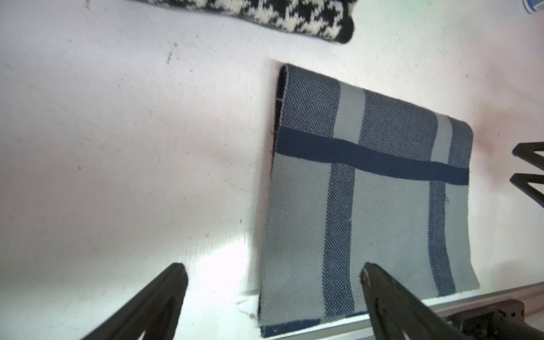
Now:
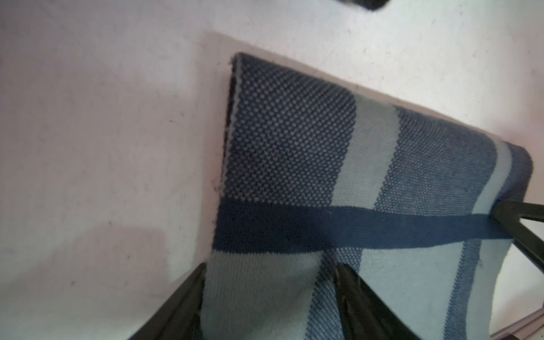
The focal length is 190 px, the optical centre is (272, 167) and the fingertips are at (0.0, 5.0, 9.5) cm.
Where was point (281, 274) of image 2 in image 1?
[310, 172]
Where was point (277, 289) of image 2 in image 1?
[308, 181]
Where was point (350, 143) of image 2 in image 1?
[339, 103]
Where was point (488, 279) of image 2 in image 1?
[458, 216]
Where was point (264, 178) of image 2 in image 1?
[299, 118]
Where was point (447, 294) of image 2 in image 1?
[425, 219]
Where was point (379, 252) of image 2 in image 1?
[366, 173]
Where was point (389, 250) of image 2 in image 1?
[373, 173]
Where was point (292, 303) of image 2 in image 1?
[317, 192]
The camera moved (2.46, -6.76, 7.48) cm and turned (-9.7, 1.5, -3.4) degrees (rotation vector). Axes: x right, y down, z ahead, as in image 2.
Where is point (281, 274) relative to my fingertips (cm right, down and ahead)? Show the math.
In image 1: (310, 172)
Lens distortion: small
Corrected for the turn = (310, 172) rotated by (9.7, -1.5, 3.4) degrees = (306, 142)
Shift in y = 142 - 274 = -132 px
Pixels from centre = 142 - 167 = -25 px
Depth = (focal length * move down - pixels from centre * move ahead) / shift = (190 * (-6.76) - (-25) * 7.48) / (-132) = (-1284.4 - (-187)) / (-132) = -1097.4 / (-132) = 8.3 cm
Right of the camera ≈ 0.4 cm
Down from the camera ≈ 4.3 cm
From the fingertips = (right, down, depth) - fingertips = (0.4, 4.3, 8.3) - (0.0, 5.0, 9.5) = (0.4, -0.7, -1.2) cm
Is that point where the fingertips would close? maybe
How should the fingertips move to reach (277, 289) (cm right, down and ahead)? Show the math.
In image 1: (308, 181)
Lens distortion: small
Corrected for the turn = (308, 181) rotated by (9.7, -1.5, 3.4) degrees = (303, 151)
Shift in y = 151 - 289 = -138 px
Pixels from centre = 151 - 167 = -16 px
Depth = (focal length * move down - pixels from centre * move ahead) / shift = (190 * (-6.76) - (-16) * 7.48) / (-138) = (-1284.4 - (-119.68)) / (-138) = -1164.72 / (-138) = 8.4 cm
Right of the camera ≈ 0.2 cm
Down from the camera ≈ 5.0 cm
From the fingertips = (right, down, depth) - fingertips = (0.2, 5.0, 8.4) - (0.0, 5.0, 9.5) = (0.2, 0.0, -1.1) cm
Is that point where the fingertips would close? yes
